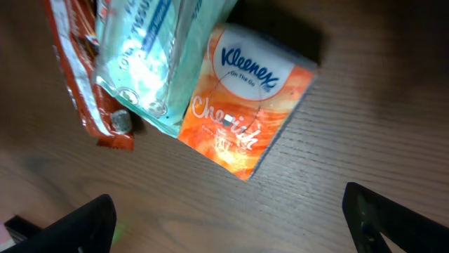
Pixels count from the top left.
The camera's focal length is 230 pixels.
**Moving the teal pack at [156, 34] which way, left or right, would make it less off-centre in the picture?
A) left
B) right**
B

**Pushed sideways the short way to the frame's border, which border does the teal pack hit, right or left?
A) left
B) right**
A

